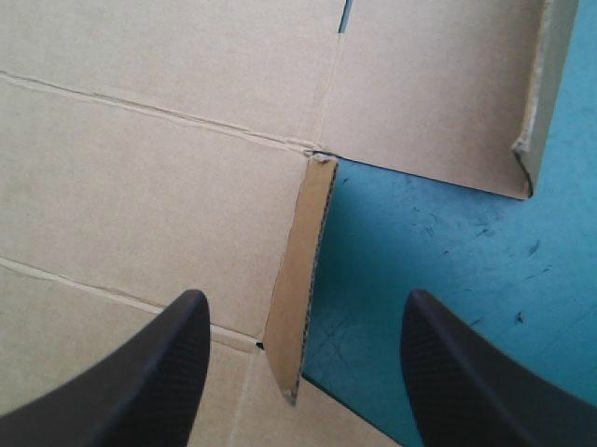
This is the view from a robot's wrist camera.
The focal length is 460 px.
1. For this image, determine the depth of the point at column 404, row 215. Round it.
Around 22 centimeters.
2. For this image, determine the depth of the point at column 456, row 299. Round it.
Around 22 centimeters.
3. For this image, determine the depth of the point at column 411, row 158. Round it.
Around 22 centimeters.
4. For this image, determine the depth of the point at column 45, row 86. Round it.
Around 26 centimeters.
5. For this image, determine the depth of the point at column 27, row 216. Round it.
Around 26 centimeters.
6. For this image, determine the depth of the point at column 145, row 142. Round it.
Around 25 centimeters.
